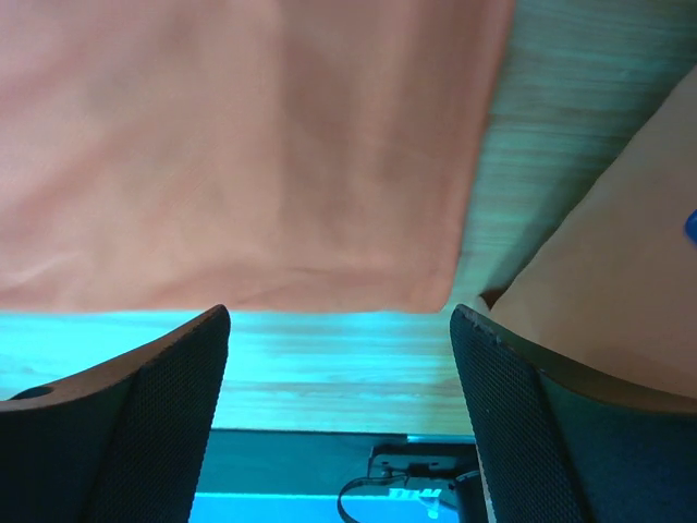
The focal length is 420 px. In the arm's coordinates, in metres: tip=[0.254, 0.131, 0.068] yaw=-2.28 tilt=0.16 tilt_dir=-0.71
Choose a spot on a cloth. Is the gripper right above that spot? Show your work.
Cloth: pixel (253, 155)
Going straight down, the gripper lands at: (341, 226)
Gap right in the picture ≈ -0.034 m
Gap up in the picture ≈ 0.035 m
Picture right, in the arm's axes = (cos(yaw), sin(yaw)) = (cos(-2.28), sin(-2.28)) = (-0.651, -0.759)
Picture up, in the arm's axes = (-sin(yaw), cos(yaw)) = (0.759, -0.651)
Move = gap right × picture right + gap up × picture up = -0.034 × (-0.651, -0.759) + 0.035 × (0.759, -0.651) = (0.049, 0.003) m
Target = tip + move = (0.254, 0.131) + (0.049, 0.003) = (0.303, 0.134) m
Distance to move = √(0.049² + 0.003²) = 0.049 m
Lined up (within 0.02 m)? 0.049 ≥ 0.02, so no
